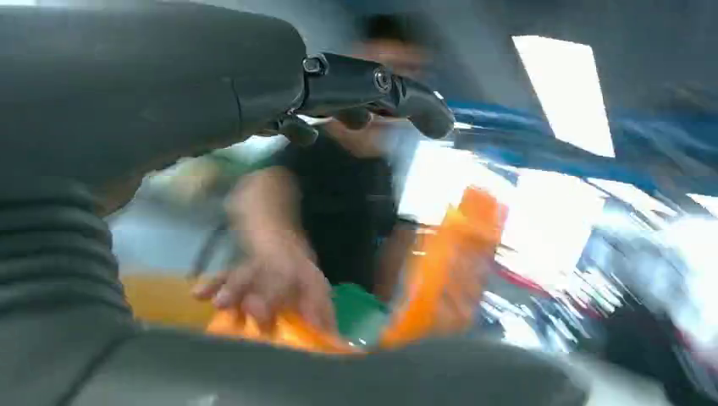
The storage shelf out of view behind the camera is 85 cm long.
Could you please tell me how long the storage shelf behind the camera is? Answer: The storage shelf is 85 cm long.
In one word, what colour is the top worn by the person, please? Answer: Black
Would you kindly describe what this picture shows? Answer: A blurry, tilted view past a dark robotic hand shows a person in a dark top reaching toward bright orange and green items in a brightly lit indoor space.
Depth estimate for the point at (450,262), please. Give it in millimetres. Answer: 509 mm
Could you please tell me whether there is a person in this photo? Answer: Yes, there is.
